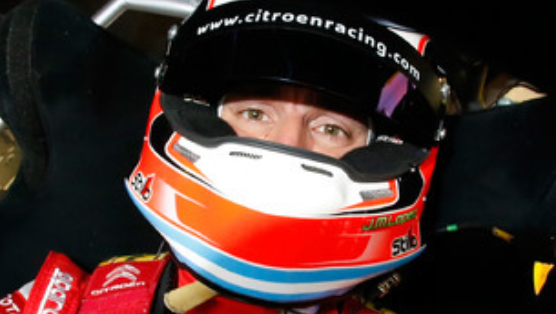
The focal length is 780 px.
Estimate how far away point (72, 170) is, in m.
0.816
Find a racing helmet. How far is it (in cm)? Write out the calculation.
Position in the image: (287, 187)
Endpoints: (214, 285), (363, 19)
Size in pixels = sqrt((363 - 214)**2 + (285 - 19)**2) = 305 px
True size ~ 27.3 cm
Distance from the camera = focal length * true size / size in pixels = 780 * 27.3 / 305 = 69.8 cm
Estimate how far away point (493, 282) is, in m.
0.857
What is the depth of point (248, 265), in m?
0.649
